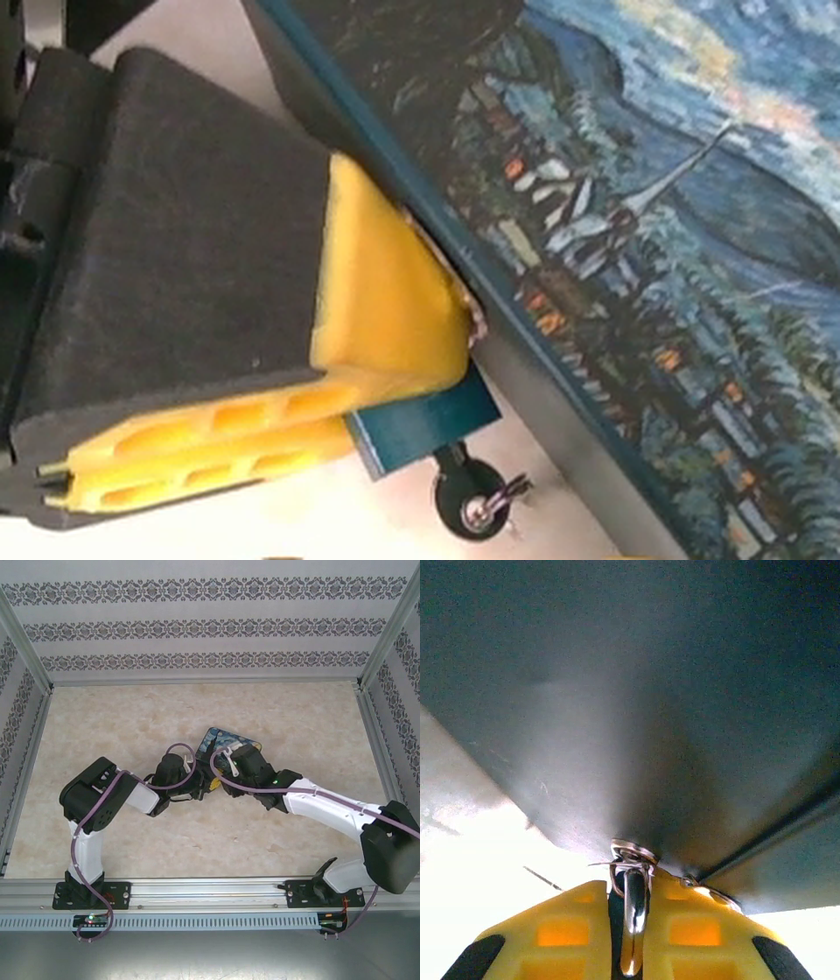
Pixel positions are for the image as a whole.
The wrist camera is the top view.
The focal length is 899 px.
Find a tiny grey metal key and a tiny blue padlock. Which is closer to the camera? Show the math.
Tiny grey metal key: pixel (469, 499), depth ≈ 17.9 cm
Tiny blue padlock: pixel (402, 439), depth ≈ 14.5 cm
Comparison: 14.5 < 17.9
Closer: tiny blue padlock
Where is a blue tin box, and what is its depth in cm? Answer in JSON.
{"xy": [815, 119], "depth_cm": 13.8}
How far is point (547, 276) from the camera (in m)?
0.132
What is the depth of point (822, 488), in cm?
12.1
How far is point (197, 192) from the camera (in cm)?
12.4
